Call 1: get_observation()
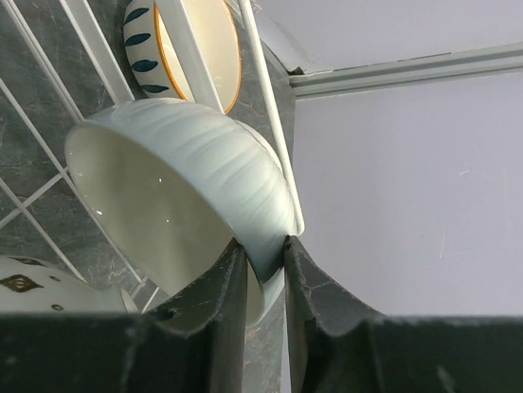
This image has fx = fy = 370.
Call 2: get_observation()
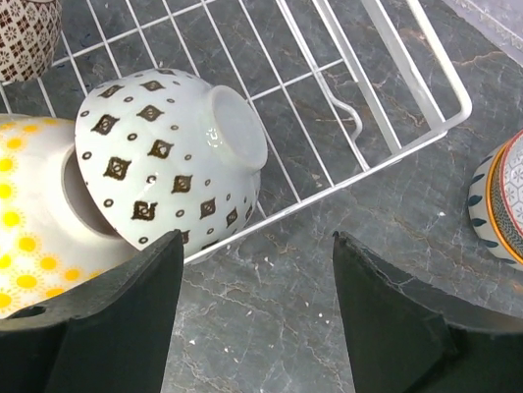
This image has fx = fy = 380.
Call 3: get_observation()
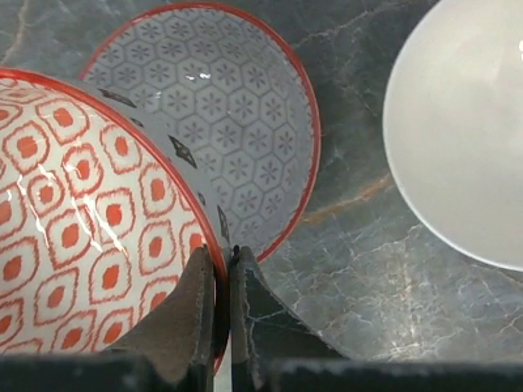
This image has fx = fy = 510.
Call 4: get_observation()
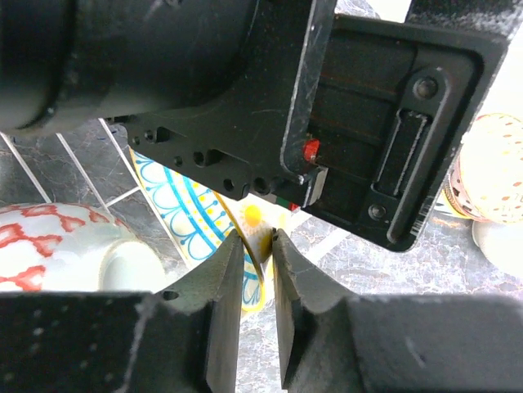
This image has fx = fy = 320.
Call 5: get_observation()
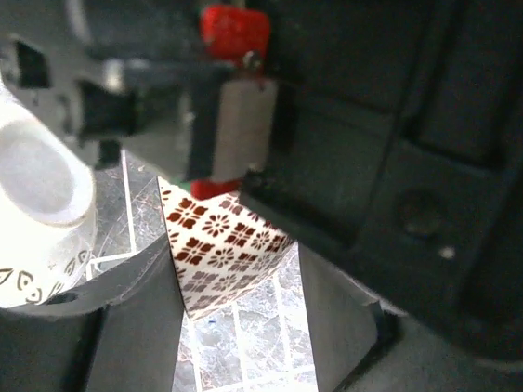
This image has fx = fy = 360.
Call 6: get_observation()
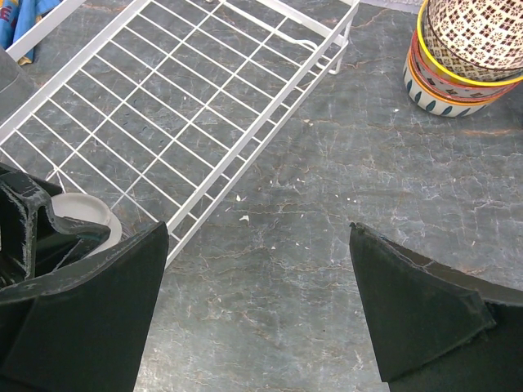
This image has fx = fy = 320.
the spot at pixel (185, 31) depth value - 45.5 cm.
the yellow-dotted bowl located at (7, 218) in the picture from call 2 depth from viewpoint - 16.1 cm.
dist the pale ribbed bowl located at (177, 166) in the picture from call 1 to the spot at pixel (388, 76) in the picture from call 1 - 54.8 cm.
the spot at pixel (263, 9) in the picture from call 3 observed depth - 26.9 cm.
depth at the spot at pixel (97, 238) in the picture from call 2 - 17.9 cm.
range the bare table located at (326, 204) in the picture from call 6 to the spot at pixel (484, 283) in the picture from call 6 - 27.8 cm.
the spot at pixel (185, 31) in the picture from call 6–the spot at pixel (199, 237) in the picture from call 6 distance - 30.3 cm.
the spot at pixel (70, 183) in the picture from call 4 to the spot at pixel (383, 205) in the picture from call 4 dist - 23.7 cm.
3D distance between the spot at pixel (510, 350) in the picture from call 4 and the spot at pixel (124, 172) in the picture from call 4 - 26.4 cm.
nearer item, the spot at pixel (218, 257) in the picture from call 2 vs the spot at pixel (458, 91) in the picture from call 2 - The spot at pixel (458, 91) in the picture from call 2.
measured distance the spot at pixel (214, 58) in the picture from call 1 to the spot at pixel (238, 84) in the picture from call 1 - 3.0 cm.
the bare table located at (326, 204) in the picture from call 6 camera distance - 35.9 cm.
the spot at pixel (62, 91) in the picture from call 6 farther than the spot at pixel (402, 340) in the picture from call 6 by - 34.1 cm.
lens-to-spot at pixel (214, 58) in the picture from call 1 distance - 32.6 cm.
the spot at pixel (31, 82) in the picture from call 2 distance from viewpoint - 31.6 cm.
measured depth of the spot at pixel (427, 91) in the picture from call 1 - 57.0 cm.
